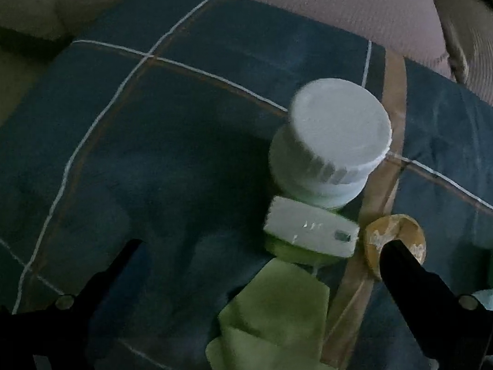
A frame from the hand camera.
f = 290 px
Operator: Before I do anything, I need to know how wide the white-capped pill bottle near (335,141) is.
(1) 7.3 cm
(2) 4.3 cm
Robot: (2)
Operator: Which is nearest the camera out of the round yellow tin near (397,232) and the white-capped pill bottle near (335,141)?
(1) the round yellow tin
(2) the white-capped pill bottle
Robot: (2)
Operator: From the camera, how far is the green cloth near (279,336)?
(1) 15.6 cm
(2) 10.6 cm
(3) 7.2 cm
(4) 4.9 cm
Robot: (1)
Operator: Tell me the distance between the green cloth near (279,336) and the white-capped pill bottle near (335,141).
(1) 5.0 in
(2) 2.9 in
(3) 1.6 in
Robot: (1)
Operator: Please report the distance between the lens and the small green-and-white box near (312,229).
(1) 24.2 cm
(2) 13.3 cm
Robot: (2)
